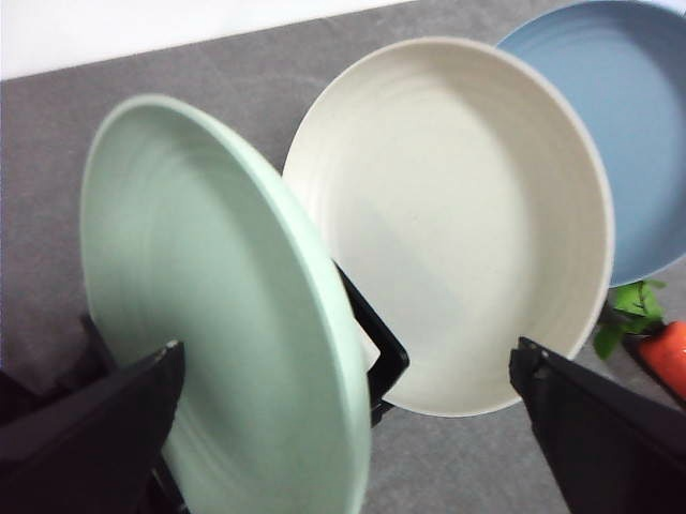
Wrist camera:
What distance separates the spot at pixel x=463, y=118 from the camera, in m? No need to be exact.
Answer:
The depth is 0.26 m.
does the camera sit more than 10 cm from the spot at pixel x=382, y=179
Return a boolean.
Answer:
true
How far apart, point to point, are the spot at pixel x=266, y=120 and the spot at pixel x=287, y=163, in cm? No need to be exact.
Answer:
I'd say 16 cm.
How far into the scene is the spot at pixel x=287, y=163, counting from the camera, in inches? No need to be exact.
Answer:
Approximately 12 in.
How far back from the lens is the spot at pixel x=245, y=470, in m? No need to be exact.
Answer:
It's roughly 0.22 m from the lens.
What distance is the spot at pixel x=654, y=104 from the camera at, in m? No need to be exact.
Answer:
Close to 0.33 m.
